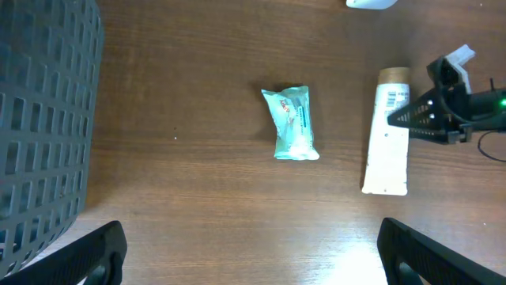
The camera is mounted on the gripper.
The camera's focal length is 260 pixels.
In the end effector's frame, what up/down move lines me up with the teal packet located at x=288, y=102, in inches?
down: 1.8in

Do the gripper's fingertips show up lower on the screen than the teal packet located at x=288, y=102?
yes

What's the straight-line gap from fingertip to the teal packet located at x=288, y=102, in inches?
about 12.7in

